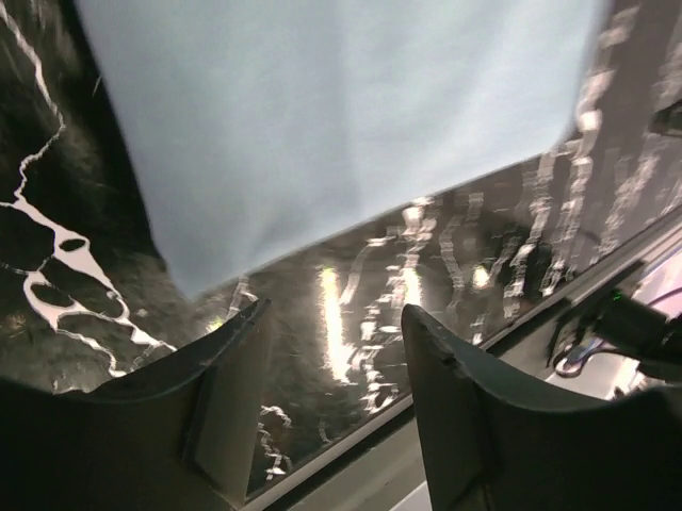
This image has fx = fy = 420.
how much further back is the spot at pixel (503, 292) compared to the spot at pixel (499, 362)
Reply in plain English.

The spot at pixel (503, 292) is 253 millimeters farther back.

Tell me the distance from the camera to the spot at pixel (358, 83). Reply in plain English.

Roughly 174 millimeters.

Find which of the spot at pixel (173, 297) and the spot at pixel (399, 422) lies farther from the camera. Reply in plain English.

Farther: the spot at pixel (399, 422)

Between the spot at pixel (399, 422) and the spot at pixel (503, 292), how far is it? Reply in plain English.

About 138 millimeters.

How far off is the spot at pixel (494, 343) from whoever took this picture? Reply in plain English.

Depth: 383 millimeters.

